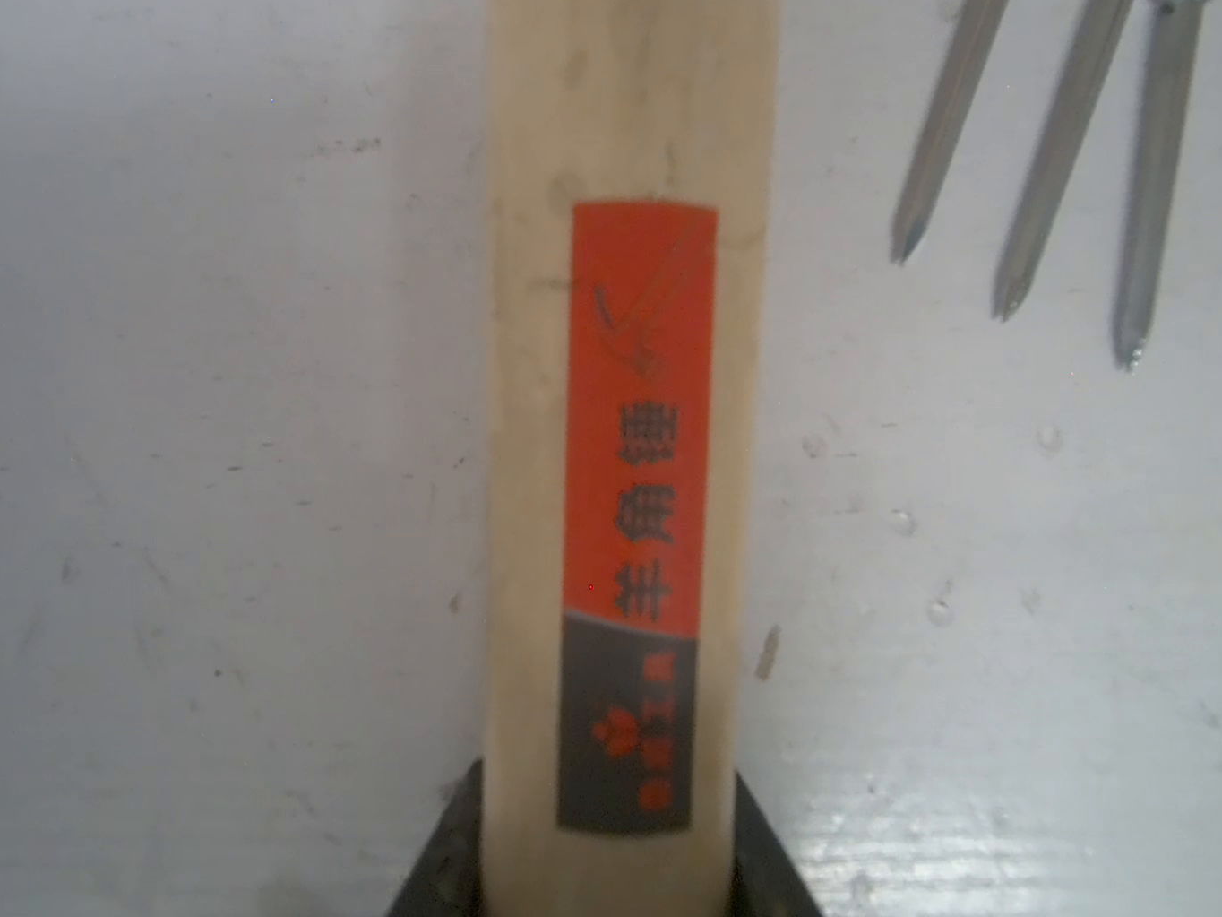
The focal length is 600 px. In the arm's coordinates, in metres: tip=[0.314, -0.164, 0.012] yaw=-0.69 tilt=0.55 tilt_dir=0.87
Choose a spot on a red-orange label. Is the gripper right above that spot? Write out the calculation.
Red-orange label: pixel (641, 405)
Spot straight below the gripper: (597, 787)
Gap right in the image ≈ 0.005 m
Gap up in the image ≈ 0.052 m
Image right, in the arm's axes = (cos(yaw), sin(yaw)) = (cos(-0.69), sin(-0.69)) = (0.771, -0.637)
Image up, in the arm's axes = (-sin(yaw), cos(yaw)) = (0.637, 0.771)
Move = gap right × image right + gap up × image up = 0.005 × (0.771, -0.637) + 0.052 × (0.637, 0.771) = (0.037, 0.037) m
Goal = tip + move = (0.314, -0.164) + (0.037, 0.037) = (0.351, -0.127) m
Distance to move = √(0.037² + 0.037²) = 0.052 m
Lined up (within 0.02 m)? 0.052 ≥ 0.02, so no
